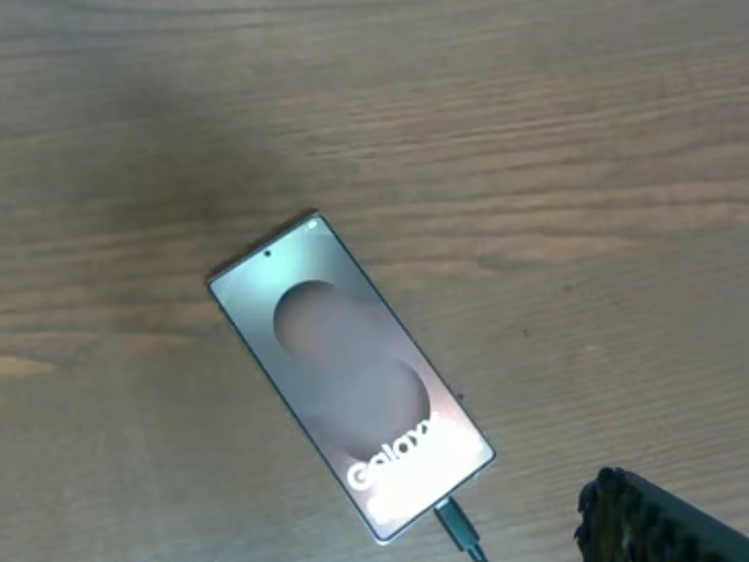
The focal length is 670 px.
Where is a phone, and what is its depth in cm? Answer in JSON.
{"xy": [396, 437], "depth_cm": 34.4}
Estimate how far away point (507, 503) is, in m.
0.345
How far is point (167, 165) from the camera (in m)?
0.392
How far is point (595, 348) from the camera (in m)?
0.373
